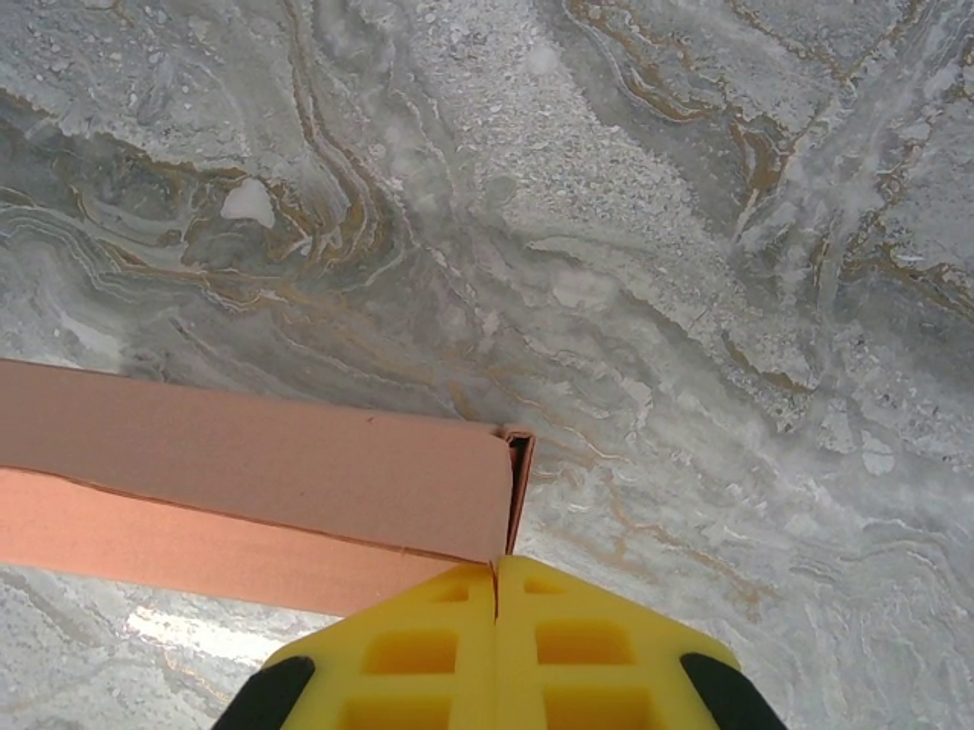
To centre the white fleck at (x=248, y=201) in view, should the wrist camera pan left or right?
A. right B. left
B
If the white fleck were dragged vertically to the bottom of the photo, would the bottom-left quarter contain it?
A. no B. yes
B
Would pulling the box at (x=215, y=493) to the left bring it closer to the centre of the photo?
A. yes B. no
B
To look directly at the box at (x=215, y=493), should a person facing the camera head-on turn left or right?
A. left B. right
B
